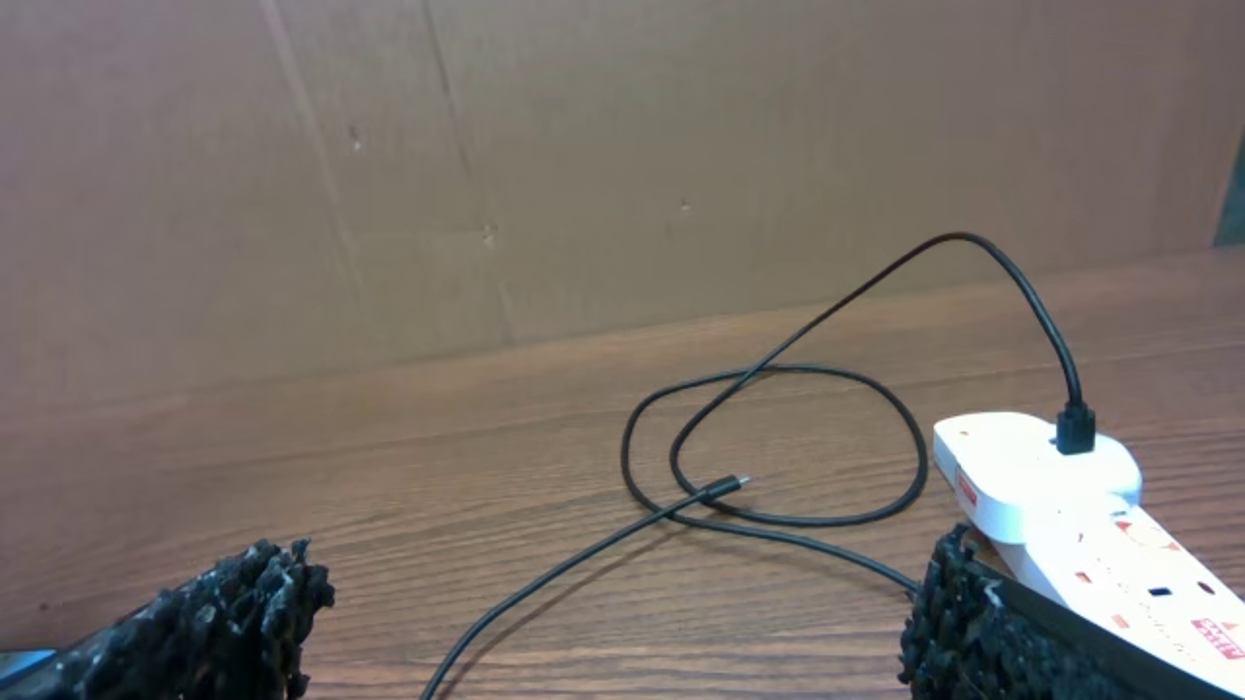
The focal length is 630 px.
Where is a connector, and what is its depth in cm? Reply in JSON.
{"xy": [1074, 426], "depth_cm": 27.1}
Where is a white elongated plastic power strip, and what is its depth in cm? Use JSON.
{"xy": [1047, 502], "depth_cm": 26.5}
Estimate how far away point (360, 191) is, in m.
0.599
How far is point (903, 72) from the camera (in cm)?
52.0
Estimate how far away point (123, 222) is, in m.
0.631
